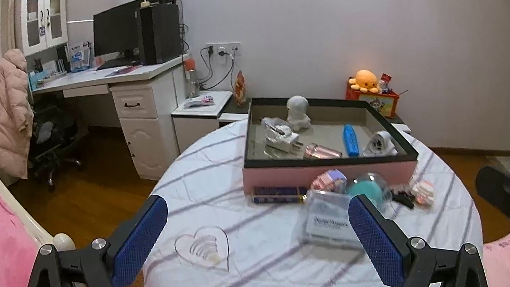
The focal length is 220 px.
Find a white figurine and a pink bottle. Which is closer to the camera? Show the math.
White figurine: at (298, 112), depth: about 45.4 cm
Pink bottle: at (322, 150), depth: about 31.6 cm
Depths: 31.6 < 45.4
Closer: pink bottle
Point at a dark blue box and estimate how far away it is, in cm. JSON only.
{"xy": [277, 194], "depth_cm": 29.1}
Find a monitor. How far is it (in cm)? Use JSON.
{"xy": [117, 32], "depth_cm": 124.4}
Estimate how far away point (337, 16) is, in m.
1.21
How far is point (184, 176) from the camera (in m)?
0.34
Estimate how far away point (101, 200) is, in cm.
115.4
